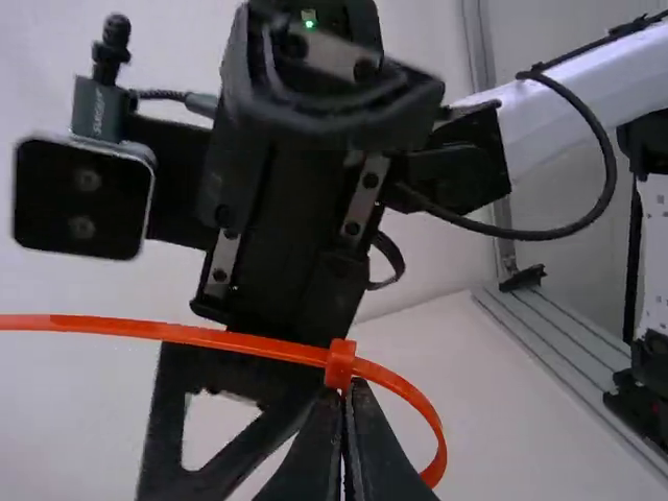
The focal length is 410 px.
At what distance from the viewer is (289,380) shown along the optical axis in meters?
0.152

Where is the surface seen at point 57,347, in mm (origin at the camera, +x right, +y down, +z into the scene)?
(-420, 136, 594)

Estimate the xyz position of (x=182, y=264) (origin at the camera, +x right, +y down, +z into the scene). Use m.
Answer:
(-0.352, 0.022, 0.889)

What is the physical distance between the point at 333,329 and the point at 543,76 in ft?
0.712

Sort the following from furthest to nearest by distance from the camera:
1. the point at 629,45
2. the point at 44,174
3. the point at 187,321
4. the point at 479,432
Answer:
the point at 187,321
the point at 479,432
the point at 629,45
the point at 44,174

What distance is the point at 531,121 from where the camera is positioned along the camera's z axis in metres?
0.252

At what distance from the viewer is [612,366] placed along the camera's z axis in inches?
24.58

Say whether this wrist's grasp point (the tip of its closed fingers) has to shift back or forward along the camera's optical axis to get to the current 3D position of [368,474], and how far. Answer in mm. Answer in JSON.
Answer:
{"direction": "back", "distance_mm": 38}

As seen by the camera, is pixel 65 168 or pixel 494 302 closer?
pixel 65 168

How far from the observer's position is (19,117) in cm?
66.7

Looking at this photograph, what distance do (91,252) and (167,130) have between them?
53mm

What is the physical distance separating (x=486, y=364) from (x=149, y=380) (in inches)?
25.25

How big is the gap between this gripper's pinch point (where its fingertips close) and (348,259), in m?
0.067

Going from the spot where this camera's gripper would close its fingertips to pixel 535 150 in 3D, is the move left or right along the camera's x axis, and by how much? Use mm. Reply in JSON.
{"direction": "right", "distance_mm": 123}

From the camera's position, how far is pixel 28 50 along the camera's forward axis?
0.709 meters

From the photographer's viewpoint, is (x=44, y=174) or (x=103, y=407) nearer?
(x=44, y=174)

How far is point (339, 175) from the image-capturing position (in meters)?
0.151

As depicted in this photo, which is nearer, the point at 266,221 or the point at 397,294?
the point at 266,221

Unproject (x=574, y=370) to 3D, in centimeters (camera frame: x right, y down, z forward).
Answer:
(37.1, 18.5, 64.7)

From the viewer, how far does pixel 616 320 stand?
1.108 metres

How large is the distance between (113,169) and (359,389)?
116mm

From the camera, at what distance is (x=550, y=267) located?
3.313 feet

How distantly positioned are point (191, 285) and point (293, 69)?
0.861 metres

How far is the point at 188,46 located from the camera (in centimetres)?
74.7

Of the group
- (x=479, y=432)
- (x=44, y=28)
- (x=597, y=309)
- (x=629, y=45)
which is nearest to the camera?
(x=629, y=45)

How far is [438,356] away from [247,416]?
0.389m

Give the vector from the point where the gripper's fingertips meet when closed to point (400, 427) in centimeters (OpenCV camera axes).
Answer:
(9.3, 24.7, 56.6)
